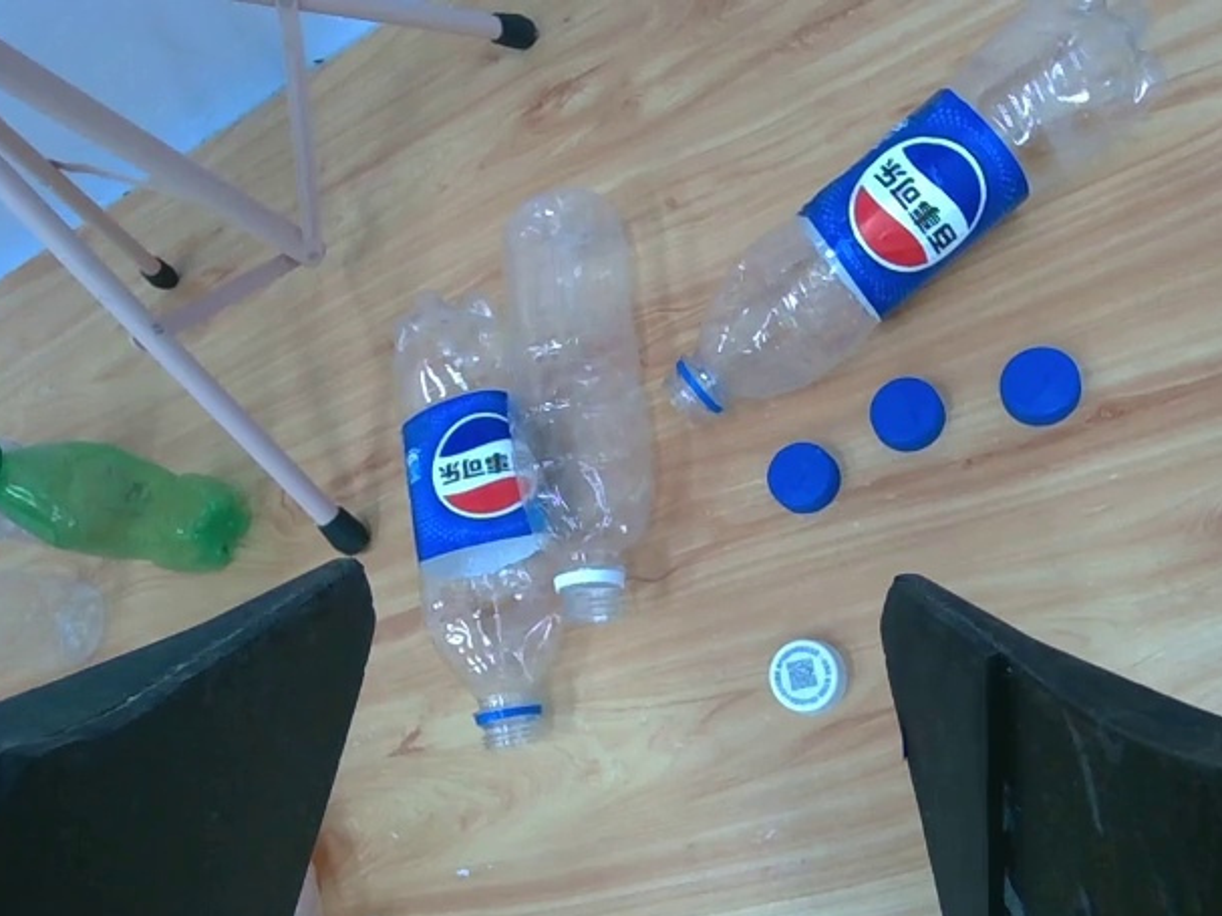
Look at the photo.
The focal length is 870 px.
If the length of the green bottle at (x=87, y=498) is found by multiplying the length of the white cap at (x=806, y=673) by some factor, would a factor smaller than 1 be wrong? Answer: yes
Listing the blue-labelled bottle at (x=1001, y=139) and the green bottle at (x=87, y=498) by position from left to right, someone accidentally reversed the order. Which ended up first, the blue-labelled bottle at (x=1001, y=139) or the green bottle at (x=87, y=498)? Answer: the blue-labelled bottle
Suppose a calibration error shifted a marker from the green bottle at (x=87, y=498) to the blue-labelled bottle at (x=1001, y=139). In which direction is the shift, left or right? Answer: right
If a lid made to fit the white cap at (x=806, y=673) were put over the green bottle at (x=87, y=498), would it be too small? Answer: yes
